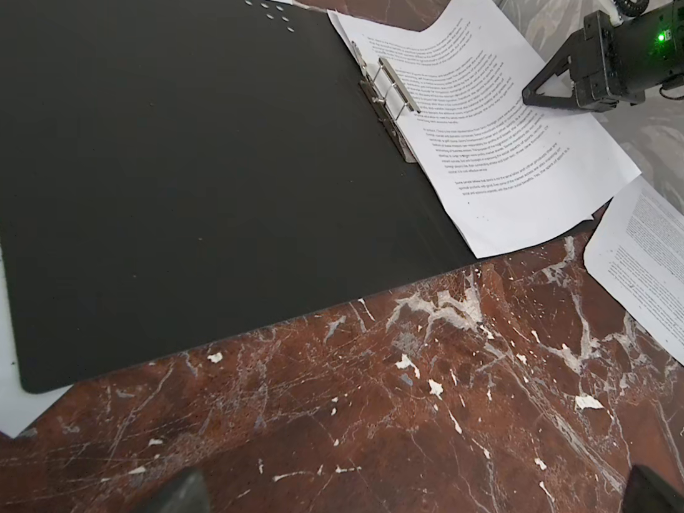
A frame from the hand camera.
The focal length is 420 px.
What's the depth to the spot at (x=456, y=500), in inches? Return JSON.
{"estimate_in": 8.8}
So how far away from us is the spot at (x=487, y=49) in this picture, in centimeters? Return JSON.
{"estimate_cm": 44.8}
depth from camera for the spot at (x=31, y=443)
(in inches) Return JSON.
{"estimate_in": 7.4}
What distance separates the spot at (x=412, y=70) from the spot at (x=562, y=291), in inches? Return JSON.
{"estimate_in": 10.8}
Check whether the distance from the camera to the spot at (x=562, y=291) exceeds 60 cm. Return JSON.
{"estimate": false}
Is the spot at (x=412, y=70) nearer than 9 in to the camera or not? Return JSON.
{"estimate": false}
